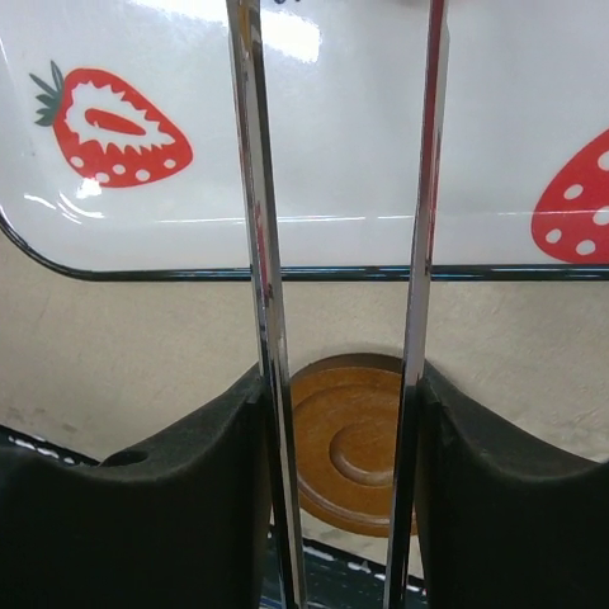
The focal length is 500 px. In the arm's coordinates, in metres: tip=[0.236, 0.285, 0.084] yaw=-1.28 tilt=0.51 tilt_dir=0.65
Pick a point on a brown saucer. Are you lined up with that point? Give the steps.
Brown saucer: pixel (345, 396)
Where the gripper would land: (377, 280)
Error right in the picture ≈ -0.013 m
Error up in the picture ≈ -0.056 m
Picture right, in the arm's axes = (cos(yaw), sin(yaw)) = (cos(-1.28), sin(-1.28)) = (0.287, -0.958)
Picture up, in the arm's axes = (-sin(yaw), cos(yaw)) = (0.958, 0.287)
Move = error right × picture right + error up × picture up = -0.013 × (0.287, -0.958) + (-0.056) × (0.958, 0.287) = (-0.057, -0.004) m
New position = tip + move = (0.236, 0.285) + (-0.057, -0.004) = (0.179, 0.281) m
Length of the move = √((-0.057)² + (-0.004)²) = 0.057 m
Lined up (within 0.02 m)? 0.057 ≥ 0.02, so no
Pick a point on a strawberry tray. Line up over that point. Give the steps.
Strawberry tray: pixel (594, 140)
Where the gripper would land: (377, 280)
Error right in the picture ≈ 0.076 m
Error up in the picture ≈ 0.060 m
Picture right, in the arm's axes = (cos(yaw), sin(yaw)) = (cos(-1.28), sin(-1.28)) = (0.287, -0.958)
Picture up, in the arm's axes = (-sin(yaw), cos(yaw)) = (0.958, 0.287)
Move = error right × picture right + error up × picture up = 0.076 × (0.287, -0.958) + 0.060 × (0.958, 0.287) = (0.079, -0.056) m
New position = tip + move = (0.236, 0.285) + (0.079, -0.056) = (0.315, 0.229) m
Length of the move = √(0.079² + (-0.056)²) = 0.097 m
Lined up before moving (within 0.02 m)? 0.097 ≥ 0.02, so no
